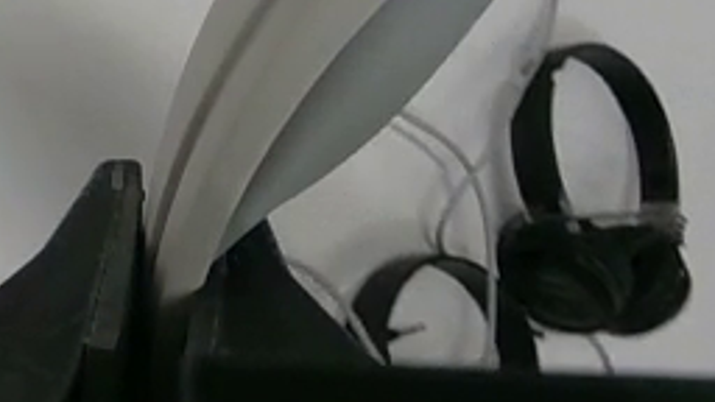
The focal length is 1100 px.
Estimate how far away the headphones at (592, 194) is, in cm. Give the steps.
Real size: about 17.1 cm
Opposite edges: (592, 43), (592, 333)
Apparent size = 333 - 43 = 290 px
Depth = focal length * real size / apparent size = 1100 * 17.1 / 290 = 64.9 cm
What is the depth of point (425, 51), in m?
0.104
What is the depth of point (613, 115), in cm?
69.9
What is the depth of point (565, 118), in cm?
67.1
